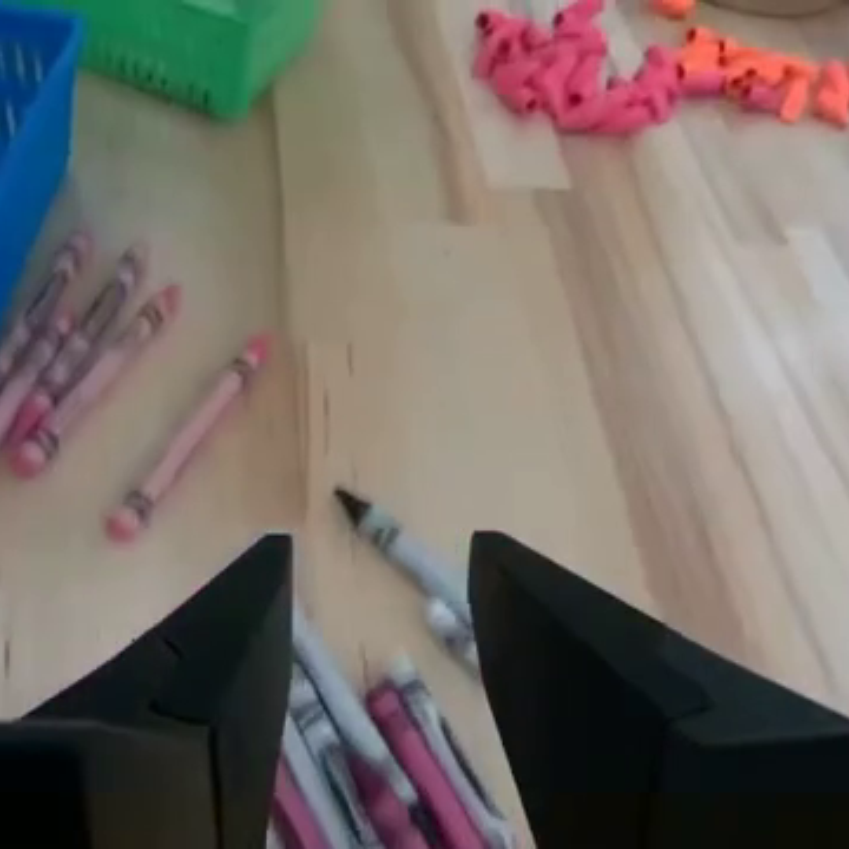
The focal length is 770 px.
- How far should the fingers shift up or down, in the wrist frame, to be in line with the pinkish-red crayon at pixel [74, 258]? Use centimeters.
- Up 1.6 cm.
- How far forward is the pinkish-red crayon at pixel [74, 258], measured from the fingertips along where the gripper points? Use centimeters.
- 19.0 cm.
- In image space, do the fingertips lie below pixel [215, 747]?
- No.
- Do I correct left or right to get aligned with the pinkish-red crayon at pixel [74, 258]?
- Left.
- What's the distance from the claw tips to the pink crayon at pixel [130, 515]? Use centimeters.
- 14.0 cm.
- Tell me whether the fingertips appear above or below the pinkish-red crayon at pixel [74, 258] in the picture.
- Below.
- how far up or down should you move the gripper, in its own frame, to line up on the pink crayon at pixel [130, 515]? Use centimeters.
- Down 5.0 cm.
